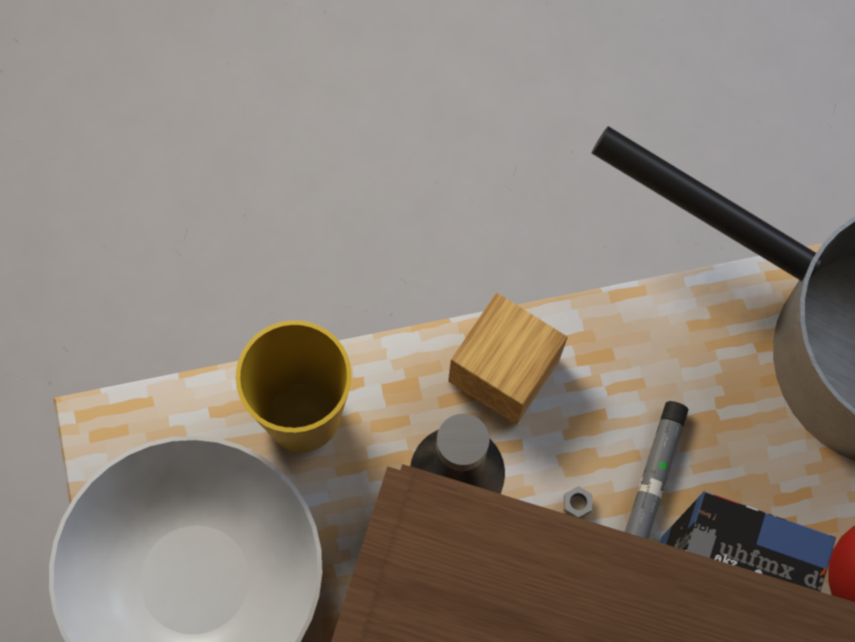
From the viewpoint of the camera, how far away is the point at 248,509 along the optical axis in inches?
44.93

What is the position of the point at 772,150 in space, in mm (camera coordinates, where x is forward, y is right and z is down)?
(1903, 401, -199)

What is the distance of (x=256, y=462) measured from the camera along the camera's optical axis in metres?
1.11

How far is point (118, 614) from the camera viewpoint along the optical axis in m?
1.12

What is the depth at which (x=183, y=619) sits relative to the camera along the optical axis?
1.13 meters

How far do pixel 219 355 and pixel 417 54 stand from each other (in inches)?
16.91

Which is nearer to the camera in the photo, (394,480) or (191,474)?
(394,480)

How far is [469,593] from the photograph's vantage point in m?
0.83

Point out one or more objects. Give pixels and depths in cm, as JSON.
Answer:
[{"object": "nut", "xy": [582, 494], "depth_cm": 115.3}, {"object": "bowl", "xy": [186, 549], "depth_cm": 114.1}]

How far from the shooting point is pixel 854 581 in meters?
1.08

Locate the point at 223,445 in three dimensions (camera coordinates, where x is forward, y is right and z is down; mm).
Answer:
(1114, -139, 84)

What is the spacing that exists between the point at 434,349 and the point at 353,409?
73mm

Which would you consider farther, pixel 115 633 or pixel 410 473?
pixel 115 633

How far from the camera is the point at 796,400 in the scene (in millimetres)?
1160

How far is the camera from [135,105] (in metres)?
1.91

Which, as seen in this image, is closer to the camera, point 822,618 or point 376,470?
point 822,618

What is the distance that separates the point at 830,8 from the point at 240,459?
44.71 inches

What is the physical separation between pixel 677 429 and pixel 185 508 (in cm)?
35.1
